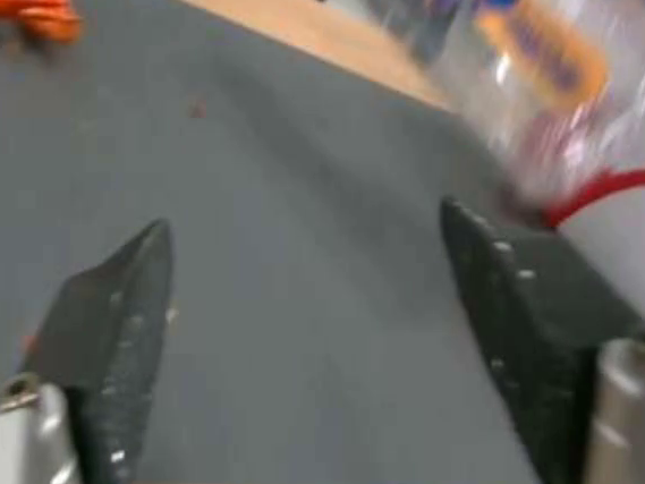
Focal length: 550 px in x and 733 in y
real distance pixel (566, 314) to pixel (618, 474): 2.0 cm
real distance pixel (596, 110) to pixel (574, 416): 21.7 cm
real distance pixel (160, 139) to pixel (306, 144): 11.7 cm
